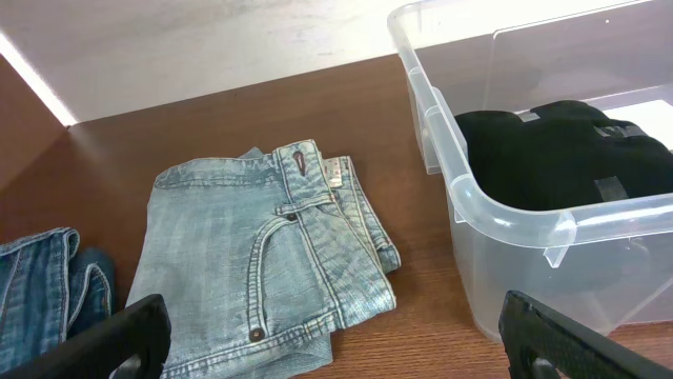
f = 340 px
Input: Give the depth of the point near x=216, y=173 relative to the camera. Measure in centimetres.
Output: 34 cm or so.
Input: What distance separates the spot at pixel x=16, y=217 from the camera, in centimetres?
Output: It's 46 cm away.
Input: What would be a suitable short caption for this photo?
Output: Folded denim beside a plastic bin
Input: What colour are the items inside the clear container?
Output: Black
Input: The cloth near x=557, y=148 — depth, in centimetres?
Output: It's 23 cm away.
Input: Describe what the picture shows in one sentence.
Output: Two folded pieces of denim clothing lie on a brown wooden surface next to a clear plastic bin holding black items, with dark gripper fingers at the bottom edge.
